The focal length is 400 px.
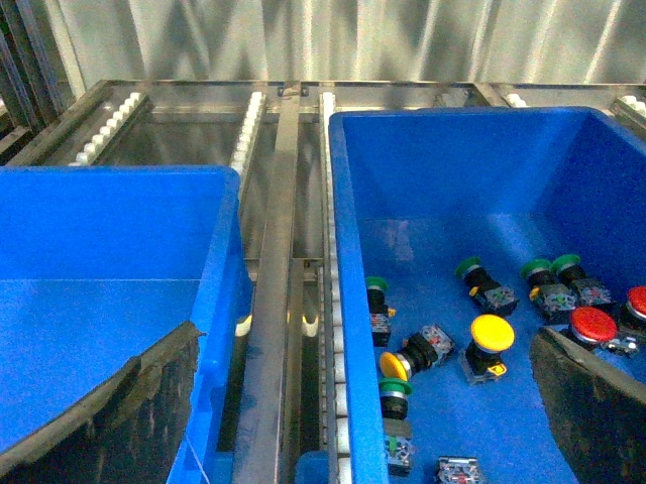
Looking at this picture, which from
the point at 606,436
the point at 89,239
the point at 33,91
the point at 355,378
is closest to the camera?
the point at 606,436

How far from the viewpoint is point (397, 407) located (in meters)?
0.381

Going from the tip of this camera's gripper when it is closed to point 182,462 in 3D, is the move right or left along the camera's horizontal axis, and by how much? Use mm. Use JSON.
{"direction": "left", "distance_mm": 96}

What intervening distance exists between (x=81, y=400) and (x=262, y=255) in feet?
1.552

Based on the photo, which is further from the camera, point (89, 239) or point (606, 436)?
point (89, 239)

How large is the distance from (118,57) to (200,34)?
0.681 feet

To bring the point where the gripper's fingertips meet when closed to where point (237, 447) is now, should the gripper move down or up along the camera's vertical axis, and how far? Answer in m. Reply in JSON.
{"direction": "down", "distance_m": 0.148}

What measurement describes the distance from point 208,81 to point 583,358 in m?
1.015

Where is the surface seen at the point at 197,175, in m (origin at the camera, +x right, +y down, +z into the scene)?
(-0.130, -0.075, 0.420)

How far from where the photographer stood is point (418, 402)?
0.403m

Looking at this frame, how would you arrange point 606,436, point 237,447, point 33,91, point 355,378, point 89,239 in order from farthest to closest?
point 33,91 > point 89,239 > point 237,447 > point 355,378 > point 606,436

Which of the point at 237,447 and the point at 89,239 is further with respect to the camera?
the point at 89,239

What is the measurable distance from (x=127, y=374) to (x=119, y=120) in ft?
3.083

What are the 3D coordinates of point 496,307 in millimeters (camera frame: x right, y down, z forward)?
(204, 69, 471)

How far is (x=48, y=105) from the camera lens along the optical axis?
0.870 m

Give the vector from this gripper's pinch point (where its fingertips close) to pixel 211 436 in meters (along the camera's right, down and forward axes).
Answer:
(-0.090, 0.117, 0.192)

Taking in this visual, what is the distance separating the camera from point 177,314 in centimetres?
47.6

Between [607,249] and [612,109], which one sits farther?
[612,109]

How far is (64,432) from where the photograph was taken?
0.209 ft

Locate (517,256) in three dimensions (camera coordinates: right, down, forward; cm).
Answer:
(27.7, 1.2, 57.0)

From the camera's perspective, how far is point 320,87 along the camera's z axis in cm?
95.1

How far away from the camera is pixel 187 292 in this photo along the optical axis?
0.504 metres

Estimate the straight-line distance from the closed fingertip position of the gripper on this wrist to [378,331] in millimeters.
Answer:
359

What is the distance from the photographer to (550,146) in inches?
22.25

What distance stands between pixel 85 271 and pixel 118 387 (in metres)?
0.512

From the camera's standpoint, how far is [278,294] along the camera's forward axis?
488 mm

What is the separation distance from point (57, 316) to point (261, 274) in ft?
0.811
